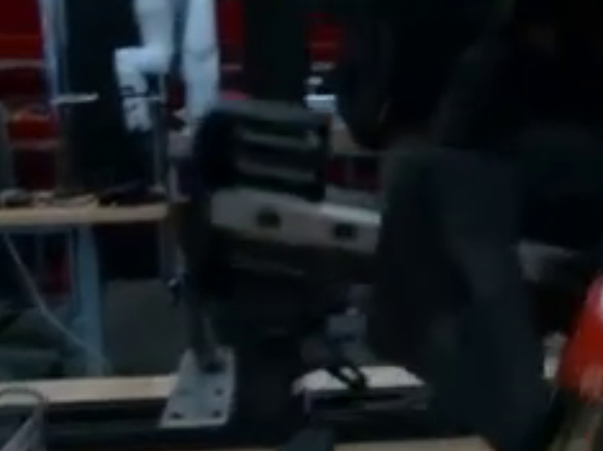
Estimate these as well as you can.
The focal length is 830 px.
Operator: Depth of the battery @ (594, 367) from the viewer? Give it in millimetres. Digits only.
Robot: 150
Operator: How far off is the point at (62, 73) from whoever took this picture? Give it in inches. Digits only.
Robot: 151.1
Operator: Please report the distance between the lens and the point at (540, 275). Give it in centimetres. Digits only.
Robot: 21.2
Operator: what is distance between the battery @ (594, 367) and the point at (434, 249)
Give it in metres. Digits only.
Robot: 0.053
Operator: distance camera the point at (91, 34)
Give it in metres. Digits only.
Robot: 3.862
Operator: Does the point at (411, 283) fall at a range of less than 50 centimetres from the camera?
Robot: Yes.
